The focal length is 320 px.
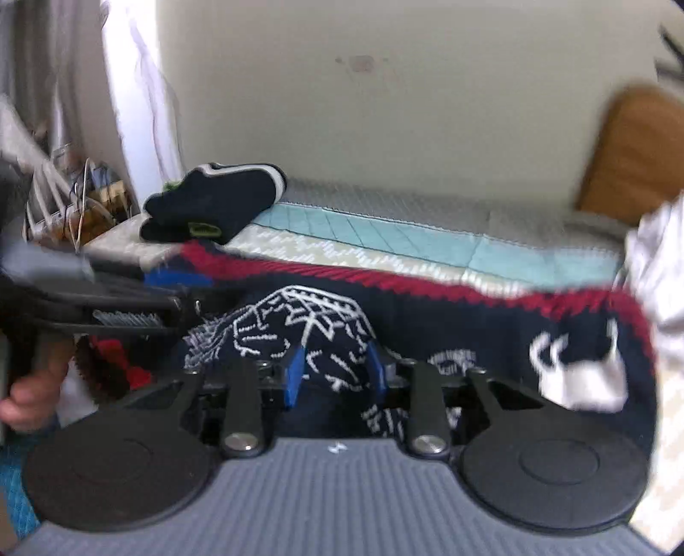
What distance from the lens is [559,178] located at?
25.7cm

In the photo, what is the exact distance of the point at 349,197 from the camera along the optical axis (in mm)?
419

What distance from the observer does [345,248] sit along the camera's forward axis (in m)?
0.305

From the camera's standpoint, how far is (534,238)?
0.859ft

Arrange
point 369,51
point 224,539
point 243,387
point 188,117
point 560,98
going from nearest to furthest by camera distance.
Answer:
1. point 224,539
2. point 243,387
3. point 560,98
4. point 369,51
5. point 188,117

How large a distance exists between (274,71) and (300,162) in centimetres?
15.5

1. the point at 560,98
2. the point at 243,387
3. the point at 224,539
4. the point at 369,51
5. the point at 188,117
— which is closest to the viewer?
the point at 224,539

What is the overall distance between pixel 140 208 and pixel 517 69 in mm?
771

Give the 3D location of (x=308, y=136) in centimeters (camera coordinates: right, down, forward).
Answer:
(-5.0, -21.9, 42.9)

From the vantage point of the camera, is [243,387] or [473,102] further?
[473,102]

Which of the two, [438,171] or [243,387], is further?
[438,171]

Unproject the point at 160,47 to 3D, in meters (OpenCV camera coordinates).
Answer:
(-0.434, -0.574, 0.513)

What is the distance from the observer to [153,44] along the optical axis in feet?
1.643

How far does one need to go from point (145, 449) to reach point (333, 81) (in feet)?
1.413

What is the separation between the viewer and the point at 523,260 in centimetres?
24.0

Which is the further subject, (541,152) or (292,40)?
(292,40)

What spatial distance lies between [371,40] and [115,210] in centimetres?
68.0

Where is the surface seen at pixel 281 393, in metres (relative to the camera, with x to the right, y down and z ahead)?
(-0.019, 0.032, 0.094)

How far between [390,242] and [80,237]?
755mm

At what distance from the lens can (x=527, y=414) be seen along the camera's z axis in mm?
62

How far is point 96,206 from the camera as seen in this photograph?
1.962 ft

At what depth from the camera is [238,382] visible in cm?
8.3

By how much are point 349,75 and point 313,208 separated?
0.183 metres
